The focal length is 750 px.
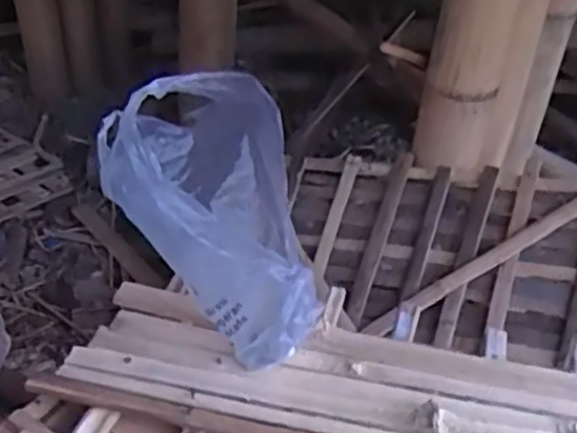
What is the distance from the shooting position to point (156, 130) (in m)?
0.630

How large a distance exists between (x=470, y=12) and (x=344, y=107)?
2.246 feet

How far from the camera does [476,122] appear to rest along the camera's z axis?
3.160 ft

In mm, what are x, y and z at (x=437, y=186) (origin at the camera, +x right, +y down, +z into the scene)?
(186, -35, 972)

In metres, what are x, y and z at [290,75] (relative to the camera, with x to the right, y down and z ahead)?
(0.001, -0.288, 1.600)

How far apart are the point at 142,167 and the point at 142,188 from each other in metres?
0.015

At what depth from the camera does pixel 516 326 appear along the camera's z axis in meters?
0.895

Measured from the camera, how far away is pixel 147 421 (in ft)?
1.900

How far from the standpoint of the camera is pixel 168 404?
572 mm

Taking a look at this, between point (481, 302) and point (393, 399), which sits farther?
point (481, 302)

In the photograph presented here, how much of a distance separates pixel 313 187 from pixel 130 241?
397 millimetres

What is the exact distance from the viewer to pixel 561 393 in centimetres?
62.8

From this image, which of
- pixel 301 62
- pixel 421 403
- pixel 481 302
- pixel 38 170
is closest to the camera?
pixel 421 403

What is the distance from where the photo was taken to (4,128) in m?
1.478

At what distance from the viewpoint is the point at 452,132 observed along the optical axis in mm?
978

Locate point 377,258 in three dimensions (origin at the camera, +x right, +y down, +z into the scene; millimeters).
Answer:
(111, 54, 961)

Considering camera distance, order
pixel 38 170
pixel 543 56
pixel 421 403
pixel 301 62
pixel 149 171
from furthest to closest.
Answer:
pixel 301 62 > pixel 38 170 > pixel 543 56 > pixel 421 403 > pixel 149 171

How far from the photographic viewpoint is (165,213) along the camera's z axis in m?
0.537

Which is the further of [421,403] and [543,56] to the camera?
[543,56]

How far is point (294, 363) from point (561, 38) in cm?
67.0

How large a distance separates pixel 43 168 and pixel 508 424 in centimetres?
101.6

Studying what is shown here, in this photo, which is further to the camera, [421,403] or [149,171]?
[421,403]

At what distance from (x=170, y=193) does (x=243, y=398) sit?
0.179m
